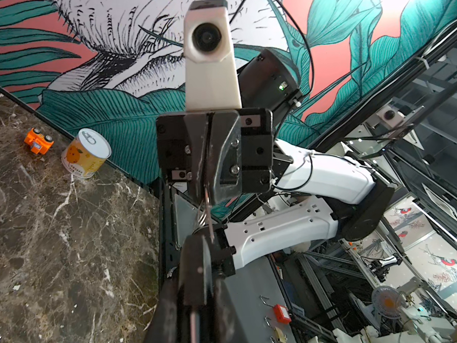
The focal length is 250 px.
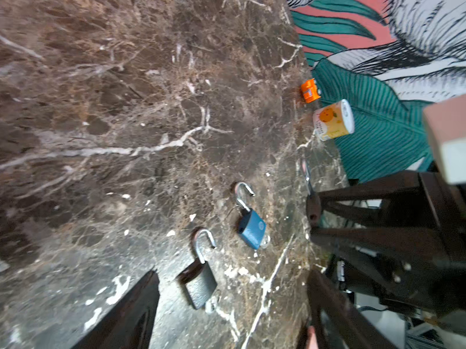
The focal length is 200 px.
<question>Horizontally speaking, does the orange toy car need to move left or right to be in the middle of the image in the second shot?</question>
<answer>Left.</answer>
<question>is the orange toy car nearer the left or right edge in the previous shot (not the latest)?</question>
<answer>Left.</answer>
